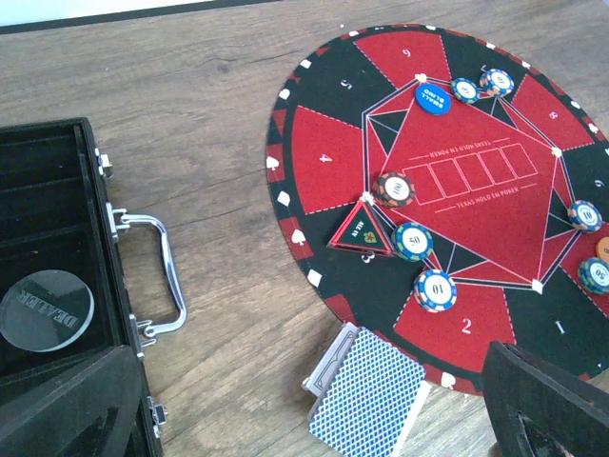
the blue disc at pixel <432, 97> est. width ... 1.9 in
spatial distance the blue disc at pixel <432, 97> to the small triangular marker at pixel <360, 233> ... 8.9 in
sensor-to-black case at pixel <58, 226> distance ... 12.2 in
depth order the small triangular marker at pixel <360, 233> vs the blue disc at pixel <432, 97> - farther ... The blue disc
